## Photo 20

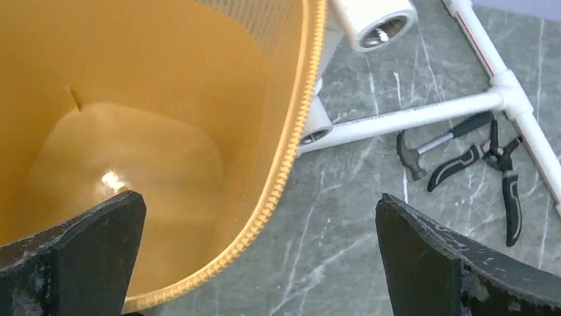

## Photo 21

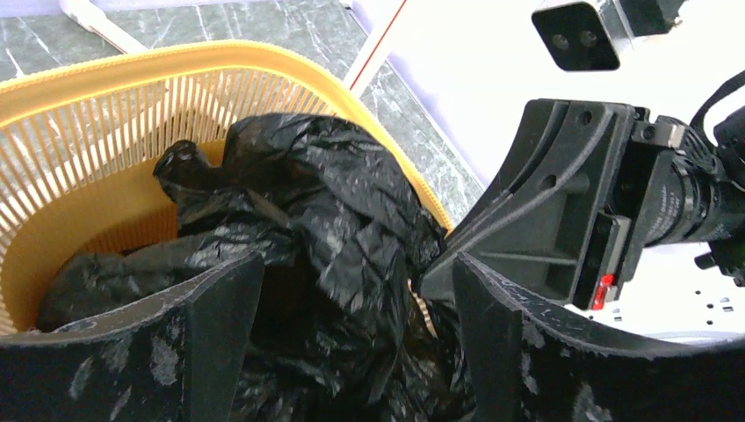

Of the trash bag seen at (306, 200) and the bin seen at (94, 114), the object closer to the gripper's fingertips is the trash bag.
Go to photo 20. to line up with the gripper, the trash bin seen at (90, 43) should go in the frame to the right.
